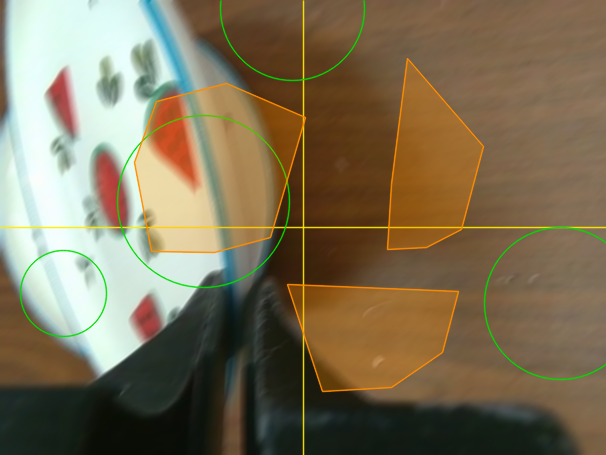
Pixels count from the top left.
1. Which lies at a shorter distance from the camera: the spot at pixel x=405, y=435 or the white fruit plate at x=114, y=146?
Going with the spot at pixel x=405, y=435.
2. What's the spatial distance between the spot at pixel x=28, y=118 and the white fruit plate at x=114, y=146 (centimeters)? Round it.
Roughly 7 centimetres in a straight line.
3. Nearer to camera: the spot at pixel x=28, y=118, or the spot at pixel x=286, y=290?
Closer: the spot at pixel x=28, y=118
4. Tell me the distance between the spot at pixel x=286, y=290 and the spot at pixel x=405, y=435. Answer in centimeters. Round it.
Straight line: 25 centimetres.
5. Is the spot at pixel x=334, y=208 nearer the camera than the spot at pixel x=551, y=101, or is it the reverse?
The spot at pixel x=551, y=101, by the look of it.
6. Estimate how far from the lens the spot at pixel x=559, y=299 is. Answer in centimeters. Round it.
Roughly 24 centimetres.
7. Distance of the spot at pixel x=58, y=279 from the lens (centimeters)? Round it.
25 centimetres.
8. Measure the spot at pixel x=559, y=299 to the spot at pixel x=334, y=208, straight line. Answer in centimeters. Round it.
Just about 11 centimetres.
